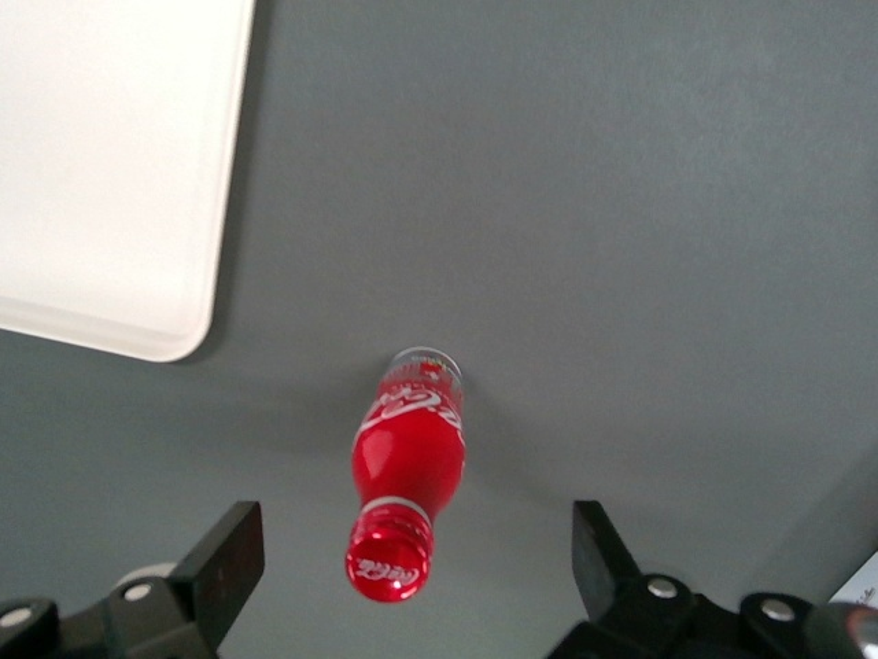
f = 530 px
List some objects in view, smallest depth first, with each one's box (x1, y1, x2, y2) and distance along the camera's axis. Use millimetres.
red coca-cola bottle: [346, 347, 465, 603], 216 mm
white plastic tray: [0, 0, 254, 361], 311 mm

